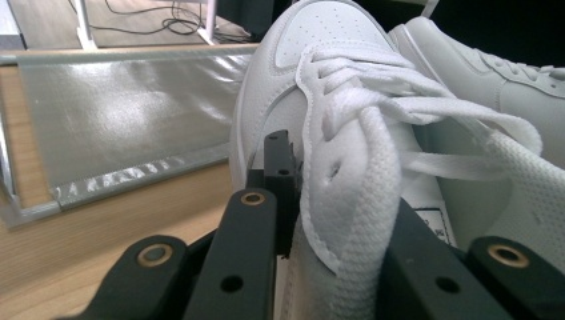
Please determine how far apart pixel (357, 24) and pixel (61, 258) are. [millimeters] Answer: 270 millimetres
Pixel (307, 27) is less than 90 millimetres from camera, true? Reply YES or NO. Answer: NO
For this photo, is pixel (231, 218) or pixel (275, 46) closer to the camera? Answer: pixel (231, 218)
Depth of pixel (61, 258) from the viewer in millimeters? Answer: 220 millimetres
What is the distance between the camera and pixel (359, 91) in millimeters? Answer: 91 millimetres
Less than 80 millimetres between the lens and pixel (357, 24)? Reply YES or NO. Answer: NO
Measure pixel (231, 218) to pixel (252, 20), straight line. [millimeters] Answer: 2147 millimetres
